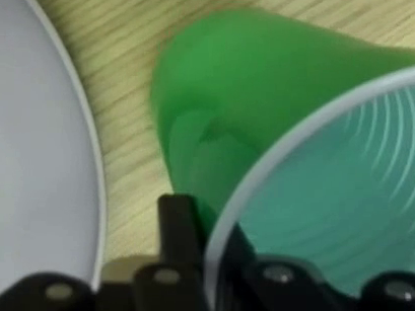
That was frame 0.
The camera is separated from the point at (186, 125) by 19.7 cm.
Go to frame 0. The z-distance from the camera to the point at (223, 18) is 24.4 cm.
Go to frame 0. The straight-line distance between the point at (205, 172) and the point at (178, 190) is 3.0 cm.
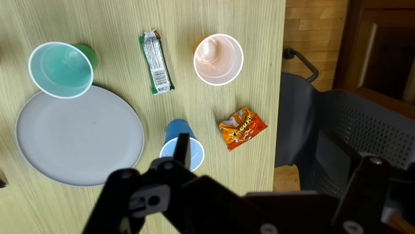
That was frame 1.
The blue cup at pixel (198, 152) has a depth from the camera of 52.2 cm.
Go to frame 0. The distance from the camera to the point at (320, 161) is 22.8 cm.
